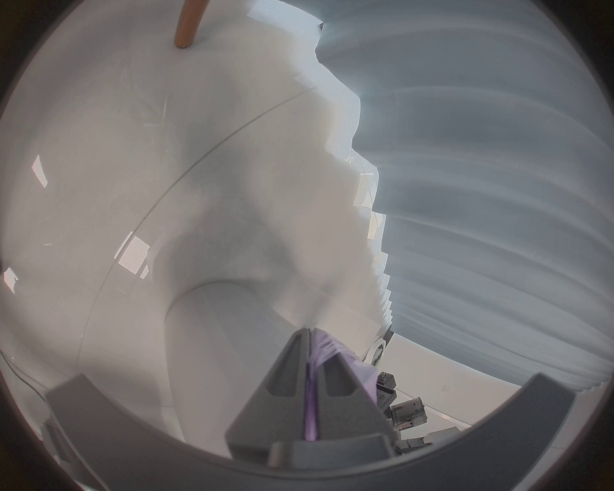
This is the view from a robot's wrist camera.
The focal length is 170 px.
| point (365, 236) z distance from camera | 557 mm |
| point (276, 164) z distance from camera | 261 mm |
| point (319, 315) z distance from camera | 482 mm |
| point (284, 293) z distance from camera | 355 mm |
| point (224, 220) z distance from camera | 229 mm |
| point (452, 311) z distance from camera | 630 mm |
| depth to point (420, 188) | 387 mm |
